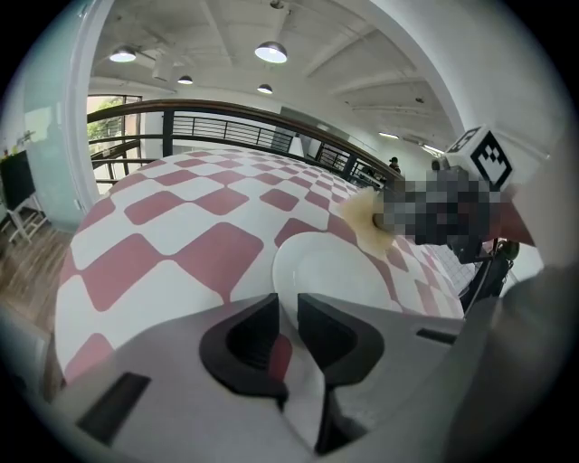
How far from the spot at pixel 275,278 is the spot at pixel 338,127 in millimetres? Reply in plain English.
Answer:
I'd say 7224 millimeters.
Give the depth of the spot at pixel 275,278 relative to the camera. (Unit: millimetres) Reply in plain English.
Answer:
Its depth is about 130 millimeters.
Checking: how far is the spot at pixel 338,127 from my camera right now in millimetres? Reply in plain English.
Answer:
Roughly 5151 millimeters.
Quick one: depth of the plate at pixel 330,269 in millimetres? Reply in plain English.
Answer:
About 161 millimeters from the camera.
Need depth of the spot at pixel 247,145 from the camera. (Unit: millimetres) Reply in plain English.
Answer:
That's 782 millimeters.
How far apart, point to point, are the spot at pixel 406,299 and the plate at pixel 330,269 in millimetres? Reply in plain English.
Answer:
roughly 145 millimeters
